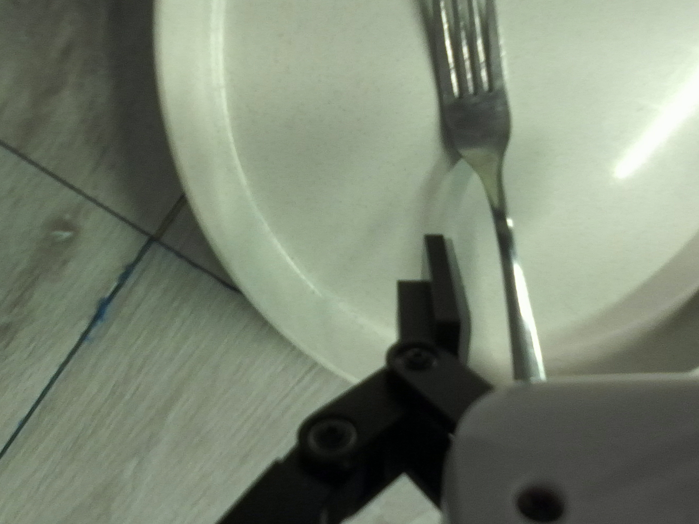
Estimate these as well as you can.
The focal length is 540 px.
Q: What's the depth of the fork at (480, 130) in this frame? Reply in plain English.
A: It's about 20.1 centimetres away.
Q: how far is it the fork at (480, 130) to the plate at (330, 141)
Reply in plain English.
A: About 5.7 centimetres.
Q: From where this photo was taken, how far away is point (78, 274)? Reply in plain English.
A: I'd say 22.3 centimetres.
